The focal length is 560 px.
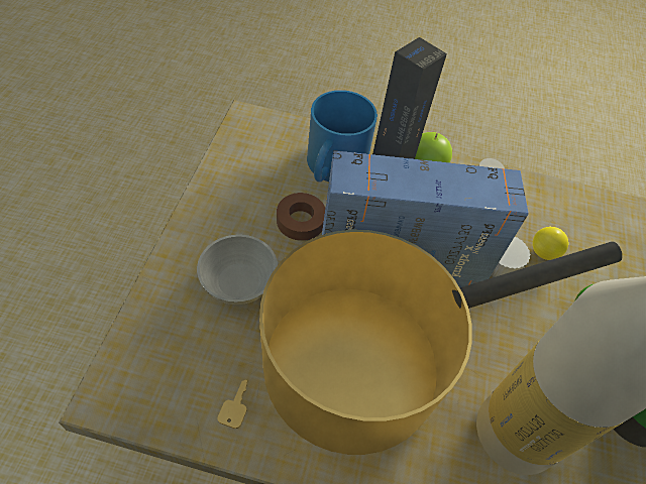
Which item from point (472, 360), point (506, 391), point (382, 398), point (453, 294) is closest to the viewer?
point (506, 391)

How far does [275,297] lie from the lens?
0.58 m

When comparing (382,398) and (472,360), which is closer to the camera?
(382,398)

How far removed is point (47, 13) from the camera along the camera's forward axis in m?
1.99

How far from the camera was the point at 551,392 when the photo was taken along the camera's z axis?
1.448ft

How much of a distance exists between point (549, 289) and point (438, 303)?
19.1cm

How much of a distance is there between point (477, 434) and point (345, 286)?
0.21 metres

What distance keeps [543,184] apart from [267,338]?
0.47m

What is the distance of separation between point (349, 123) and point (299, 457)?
0.45m

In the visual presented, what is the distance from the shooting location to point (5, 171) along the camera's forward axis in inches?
61.37

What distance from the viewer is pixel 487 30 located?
2155 mm

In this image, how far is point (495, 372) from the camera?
0.63m

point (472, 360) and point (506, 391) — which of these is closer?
point (506, 391)

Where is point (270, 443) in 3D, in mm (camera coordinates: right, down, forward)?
(-53, 202, 562)

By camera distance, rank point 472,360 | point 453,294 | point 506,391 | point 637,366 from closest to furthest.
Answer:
1. point 637,366
2. point 506,391
3. point 453,294
4. point 472,360

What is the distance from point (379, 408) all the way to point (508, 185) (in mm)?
270

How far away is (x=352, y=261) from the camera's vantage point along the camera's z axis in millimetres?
623

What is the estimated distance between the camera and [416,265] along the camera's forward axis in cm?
59.3

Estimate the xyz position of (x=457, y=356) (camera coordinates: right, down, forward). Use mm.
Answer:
(131, 111, 544)

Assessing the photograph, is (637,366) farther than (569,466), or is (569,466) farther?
(569,466)

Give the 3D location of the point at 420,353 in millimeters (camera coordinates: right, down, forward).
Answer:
(109, 125, 628)

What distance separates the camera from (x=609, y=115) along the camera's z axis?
1.92m

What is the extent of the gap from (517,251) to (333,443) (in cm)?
33.2
